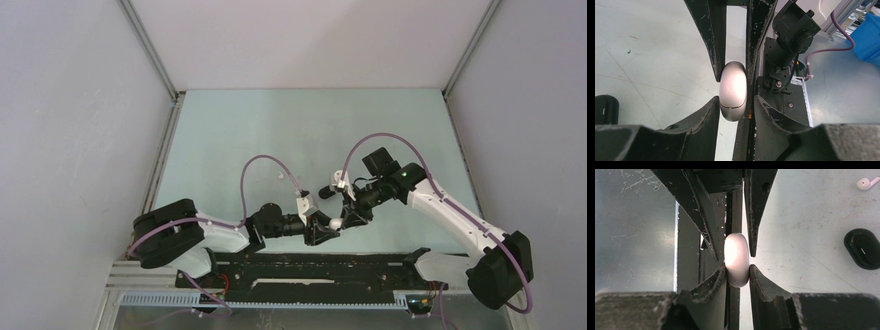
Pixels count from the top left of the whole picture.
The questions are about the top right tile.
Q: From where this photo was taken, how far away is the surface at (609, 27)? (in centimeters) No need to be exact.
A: 32
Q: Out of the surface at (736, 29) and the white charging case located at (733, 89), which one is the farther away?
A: surface at (736, 29)
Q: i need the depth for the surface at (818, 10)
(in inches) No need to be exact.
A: 10
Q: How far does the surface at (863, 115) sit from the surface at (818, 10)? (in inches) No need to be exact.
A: 12
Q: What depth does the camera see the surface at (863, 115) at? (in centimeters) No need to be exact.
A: 37
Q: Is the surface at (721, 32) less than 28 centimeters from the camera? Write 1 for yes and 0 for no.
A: 1
